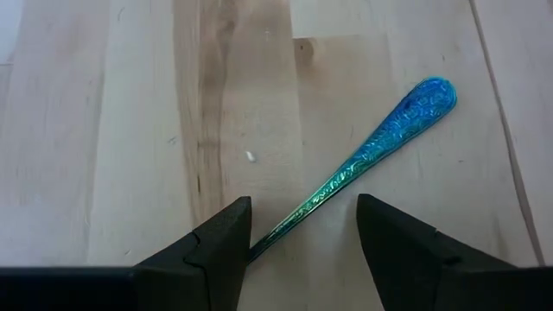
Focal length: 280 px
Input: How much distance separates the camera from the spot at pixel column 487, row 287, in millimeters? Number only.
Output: 47
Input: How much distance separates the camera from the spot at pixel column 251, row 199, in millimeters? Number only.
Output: 107
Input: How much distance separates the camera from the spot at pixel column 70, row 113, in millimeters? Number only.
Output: 118
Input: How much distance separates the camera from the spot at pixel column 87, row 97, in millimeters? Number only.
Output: 119
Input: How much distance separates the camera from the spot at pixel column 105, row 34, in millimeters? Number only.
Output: 126
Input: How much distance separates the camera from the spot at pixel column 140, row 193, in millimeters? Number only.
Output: 109
